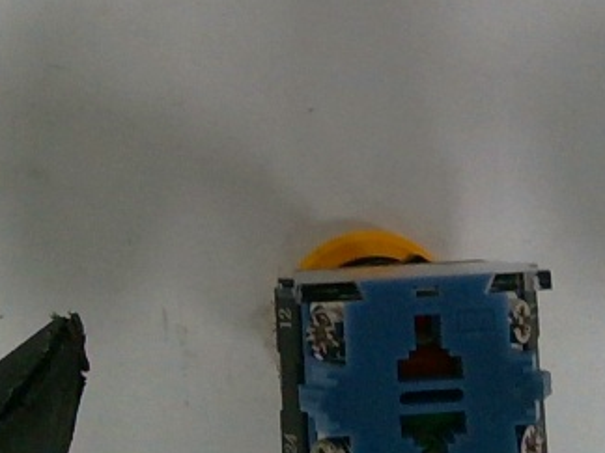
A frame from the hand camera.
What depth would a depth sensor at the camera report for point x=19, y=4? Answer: 16.8 centimetres
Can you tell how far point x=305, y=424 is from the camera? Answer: 10.0 centimetres
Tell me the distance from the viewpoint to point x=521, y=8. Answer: 17.2 centimetres
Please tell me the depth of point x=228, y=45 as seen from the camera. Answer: 16.9 centimetres
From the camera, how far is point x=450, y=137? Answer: 17.1 centimetres
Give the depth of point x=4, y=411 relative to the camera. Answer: 8.1 centimetres
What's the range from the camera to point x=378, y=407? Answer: 9.8 centimetres
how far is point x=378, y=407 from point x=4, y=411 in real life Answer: 4.5 centimetres
